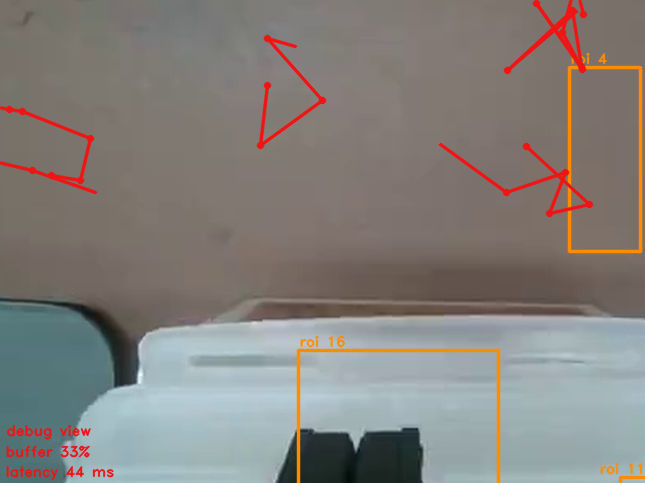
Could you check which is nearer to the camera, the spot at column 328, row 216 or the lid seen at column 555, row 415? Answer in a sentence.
Measured from the camera, the closer of the spot at column 328, row 216 and the lid seen at column 555, row 415 is the lid seen at column 555, row 415.

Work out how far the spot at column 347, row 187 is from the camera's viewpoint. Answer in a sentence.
Judging by eye, the spot at column 347, row 187 is 32.6 cm from the camera.

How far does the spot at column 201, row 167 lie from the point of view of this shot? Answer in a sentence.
The spot at column 201, row 167 appears at a camera distance of 33.6 cm.

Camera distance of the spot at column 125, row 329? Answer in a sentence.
The distance between the lens and the spot at column 125, row 329 is 35.2 cm.

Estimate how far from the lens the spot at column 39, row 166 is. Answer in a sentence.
The z-distance from the camera to the spot at column 39, row 166 is 34.8 cm.

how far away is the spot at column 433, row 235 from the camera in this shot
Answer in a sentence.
Relative to the camera, the spot at column 433, row 235 sits at a depth of 32.3 cm.

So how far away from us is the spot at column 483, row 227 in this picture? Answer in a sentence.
The spot at column 483, row 227 lies at roughly 31.9 cm from the camera.

